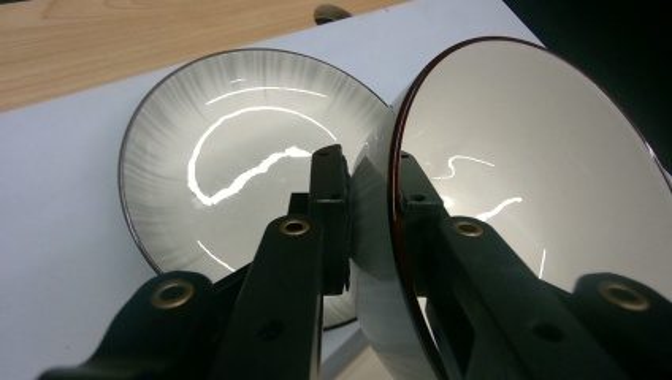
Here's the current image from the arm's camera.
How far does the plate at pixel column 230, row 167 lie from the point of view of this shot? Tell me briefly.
Close to 22.0 cm.
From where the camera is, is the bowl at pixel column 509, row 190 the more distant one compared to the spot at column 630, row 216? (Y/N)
Y
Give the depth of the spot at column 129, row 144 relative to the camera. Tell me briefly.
17.7 cm, roughly.
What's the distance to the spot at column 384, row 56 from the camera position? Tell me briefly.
I'd say 32.4 cm.
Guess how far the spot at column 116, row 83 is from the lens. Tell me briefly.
It's about 22.2 cm away.
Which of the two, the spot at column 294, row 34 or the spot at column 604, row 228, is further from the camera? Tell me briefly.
That's the spot at column 294, row 34.
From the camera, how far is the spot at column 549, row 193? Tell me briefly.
Around 12.7 cm.
